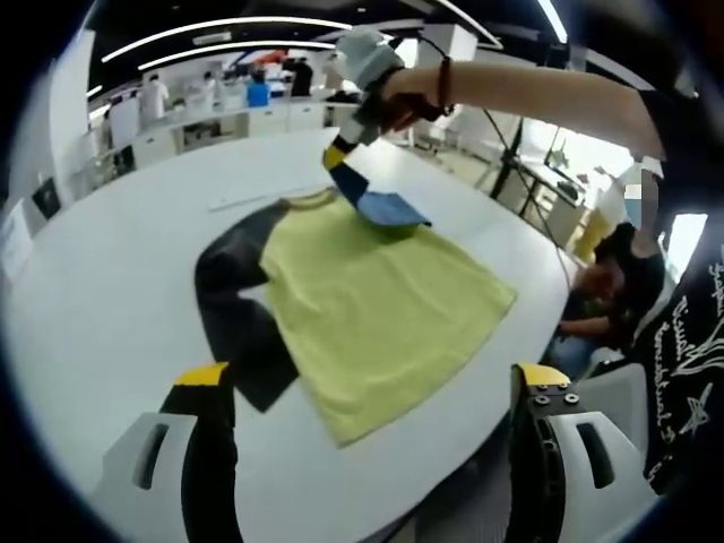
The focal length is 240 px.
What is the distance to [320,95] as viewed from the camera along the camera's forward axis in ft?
8.12

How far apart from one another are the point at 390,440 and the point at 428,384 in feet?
0.25

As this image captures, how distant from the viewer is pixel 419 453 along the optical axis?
177mm

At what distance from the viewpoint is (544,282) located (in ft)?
1.33

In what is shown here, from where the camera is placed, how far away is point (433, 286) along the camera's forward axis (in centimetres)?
34.5

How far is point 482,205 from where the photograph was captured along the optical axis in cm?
61.6

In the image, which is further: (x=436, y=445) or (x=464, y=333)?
(x=464, y=333)

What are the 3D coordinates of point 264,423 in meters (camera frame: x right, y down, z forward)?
(-0.101, 0.148, 0.176)

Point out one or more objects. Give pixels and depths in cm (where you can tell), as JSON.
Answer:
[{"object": "seated person", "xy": [600, 301]}, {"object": "sleeve", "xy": [390, 208], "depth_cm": 48.2}, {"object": "white round table", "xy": [102, 294]}]

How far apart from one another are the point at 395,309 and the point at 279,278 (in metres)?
0.15

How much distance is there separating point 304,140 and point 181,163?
0.48 m

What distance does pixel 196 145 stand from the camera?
2.76 metres

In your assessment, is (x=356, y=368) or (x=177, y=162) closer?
(x=356, y=368)

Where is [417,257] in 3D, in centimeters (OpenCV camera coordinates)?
(7.7, -1.7, 38.7)

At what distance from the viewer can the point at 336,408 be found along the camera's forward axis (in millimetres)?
199

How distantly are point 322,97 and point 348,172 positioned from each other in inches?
116.02

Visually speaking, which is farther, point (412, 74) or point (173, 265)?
point (173, 265)

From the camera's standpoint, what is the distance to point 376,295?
315 mm
